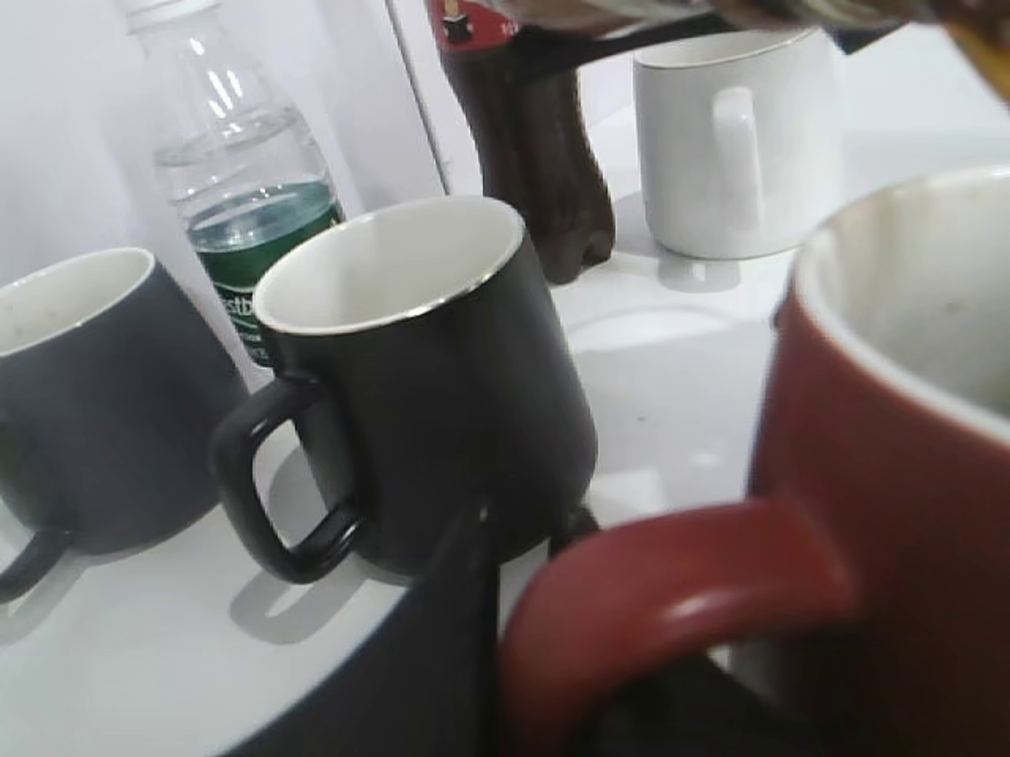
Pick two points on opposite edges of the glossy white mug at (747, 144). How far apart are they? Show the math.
Physical size ≈ 7.9 cm
Endpoints: (639, 152), (839, 138)
Size in pixels = √((839 - 639)² + (152 - 138)²) = 200 px
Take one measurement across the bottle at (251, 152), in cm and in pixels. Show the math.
Physical size ≈ 5.6 cm
Endpoints: (168, 196), (305, 125)
Size in pixels = √((305 - 168)² + (196 - 125)²) = 154 px
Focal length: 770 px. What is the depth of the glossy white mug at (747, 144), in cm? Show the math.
Depth = focal length × physical size / size in pixels = 770 × 7.9 / 200 = 30.4 cm
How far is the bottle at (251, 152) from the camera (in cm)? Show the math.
Depth = focal length × physical size / size in pixels = 770 × 5.6 / 154 = 28.0 cm
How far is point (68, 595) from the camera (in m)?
0.261
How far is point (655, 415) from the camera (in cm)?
26.3
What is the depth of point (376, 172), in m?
0.439
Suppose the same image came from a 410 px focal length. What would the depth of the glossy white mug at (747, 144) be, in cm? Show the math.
Depth = focal length × physical size / size in pixels = 410 × 7.9 / 200 = 16.2 cm
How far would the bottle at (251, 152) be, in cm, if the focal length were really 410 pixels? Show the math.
Depth = focal length × physical size / size in pixels = 410 × 5.6 / 154 = 14.9 cm
